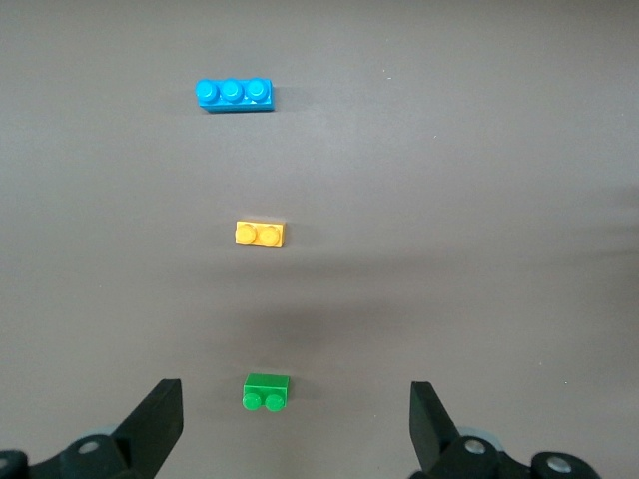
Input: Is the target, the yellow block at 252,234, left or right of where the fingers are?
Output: Left, judging by the image.
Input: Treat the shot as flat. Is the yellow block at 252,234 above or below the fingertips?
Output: In the shot, the yellow block at 252,234 is above the fingertips.
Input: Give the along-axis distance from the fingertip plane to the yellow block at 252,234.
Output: That'd be 0.358 m.
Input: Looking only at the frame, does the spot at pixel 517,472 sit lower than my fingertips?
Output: Yes.
